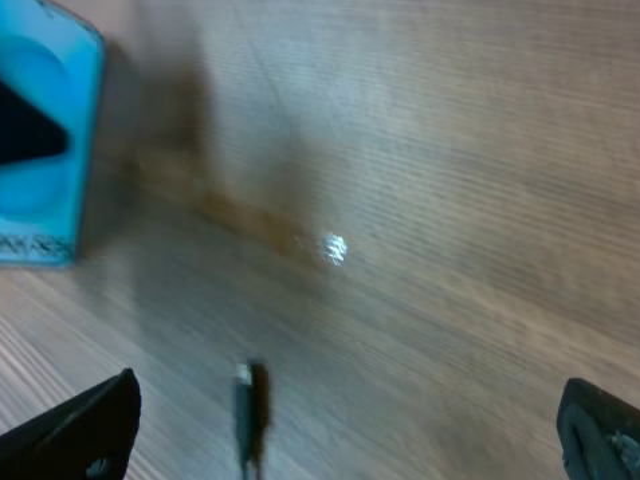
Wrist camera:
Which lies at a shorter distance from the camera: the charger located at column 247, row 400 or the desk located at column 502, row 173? desk
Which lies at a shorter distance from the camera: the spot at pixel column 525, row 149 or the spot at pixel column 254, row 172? spot at pixel column 525, row 149
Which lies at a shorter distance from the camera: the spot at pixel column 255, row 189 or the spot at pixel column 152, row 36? spot at pixel column 255, row 189
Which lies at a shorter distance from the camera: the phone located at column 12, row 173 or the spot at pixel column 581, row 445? spot at pixel column 581, row 445
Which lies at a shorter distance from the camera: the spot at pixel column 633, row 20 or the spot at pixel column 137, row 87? spot at pixel column 633, row 20
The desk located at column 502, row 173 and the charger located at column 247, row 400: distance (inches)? 5.5
